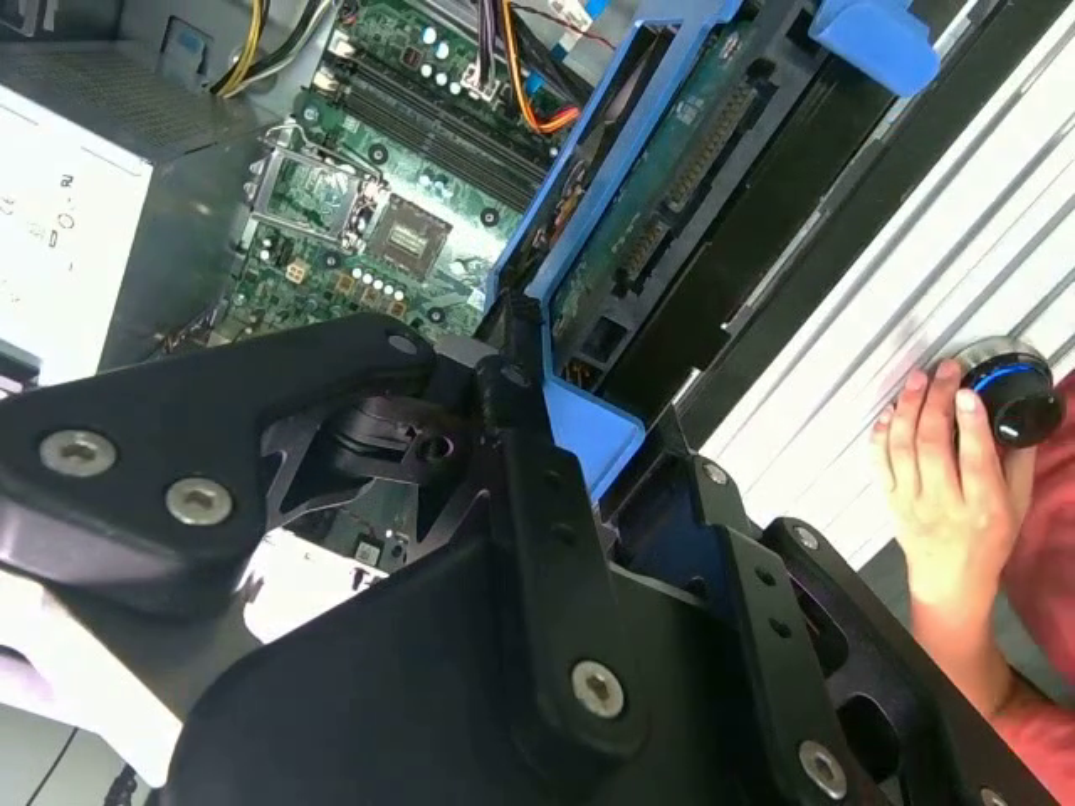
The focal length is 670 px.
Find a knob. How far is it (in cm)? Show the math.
Pixel: (1008, 395)
Opposite edges: (981, 339), (1045, 438)
Span in the image = √((1045 - 981)² + (438 - 339)²) = 118 px
True span ≈ 7.6 cm
Distance from the camera = focal length × true span / span in the image = 670 × 7.6 / 118 = 43.2 cm
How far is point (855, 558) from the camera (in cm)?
56.0
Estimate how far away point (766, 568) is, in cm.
9.4
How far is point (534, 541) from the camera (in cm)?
7.6
